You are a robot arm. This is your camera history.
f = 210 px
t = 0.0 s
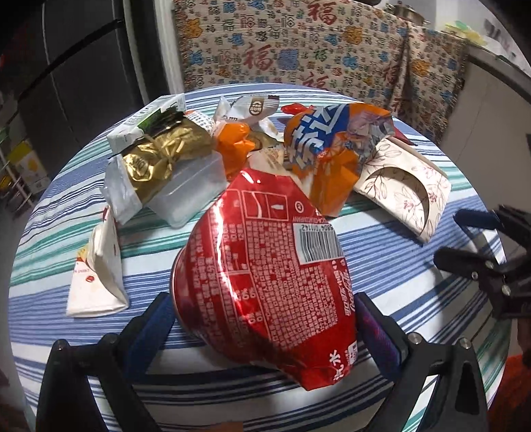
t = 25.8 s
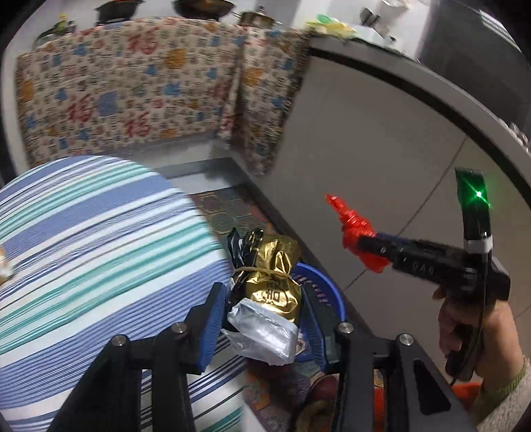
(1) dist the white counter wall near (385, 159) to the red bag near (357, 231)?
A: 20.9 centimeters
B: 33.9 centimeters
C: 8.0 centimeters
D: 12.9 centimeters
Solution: B
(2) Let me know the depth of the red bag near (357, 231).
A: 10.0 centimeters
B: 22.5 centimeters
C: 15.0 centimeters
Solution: B
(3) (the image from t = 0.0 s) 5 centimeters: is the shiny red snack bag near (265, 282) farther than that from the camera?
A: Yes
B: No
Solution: A
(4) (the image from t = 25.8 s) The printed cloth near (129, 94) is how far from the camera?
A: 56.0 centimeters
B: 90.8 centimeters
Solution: A
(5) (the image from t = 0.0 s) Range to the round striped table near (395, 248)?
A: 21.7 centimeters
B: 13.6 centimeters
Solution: B
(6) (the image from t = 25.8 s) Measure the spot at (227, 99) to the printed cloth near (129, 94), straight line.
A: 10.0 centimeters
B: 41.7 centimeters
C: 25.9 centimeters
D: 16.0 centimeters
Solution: B
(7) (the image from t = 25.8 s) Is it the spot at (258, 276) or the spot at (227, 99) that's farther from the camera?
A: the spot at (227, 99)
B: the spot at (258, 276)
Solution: A
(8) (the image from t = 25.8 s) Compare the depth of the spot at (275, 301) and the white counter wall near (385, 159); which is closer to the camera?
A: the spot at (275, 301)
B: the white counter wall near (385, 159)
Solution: A
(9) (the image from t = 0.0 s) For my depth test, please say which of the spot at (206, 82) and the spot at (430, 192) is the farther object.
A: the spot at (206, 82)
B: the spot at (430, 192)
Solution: A
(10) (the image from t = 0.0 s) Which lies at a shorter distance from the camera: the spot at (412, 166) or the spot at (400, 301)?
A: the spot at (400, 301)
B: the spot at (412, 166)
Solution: A
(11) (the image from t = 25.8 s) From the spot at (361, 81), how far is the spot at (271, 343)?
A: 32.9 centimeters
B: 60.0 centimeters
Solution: B
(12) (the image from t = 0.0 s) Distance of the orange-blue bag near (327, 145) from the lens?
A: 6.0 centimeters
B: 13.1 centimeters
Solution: B
